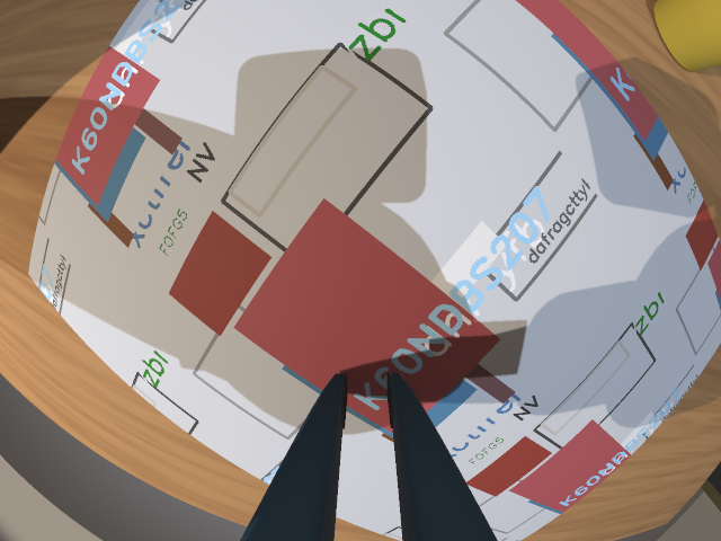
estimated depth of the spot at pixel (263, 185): 3.3 in
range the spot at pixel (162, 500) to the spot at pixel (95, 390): 91.9 in
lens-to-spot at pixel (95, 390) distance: 4.3 in
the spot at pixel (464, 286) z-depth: 3.5 in
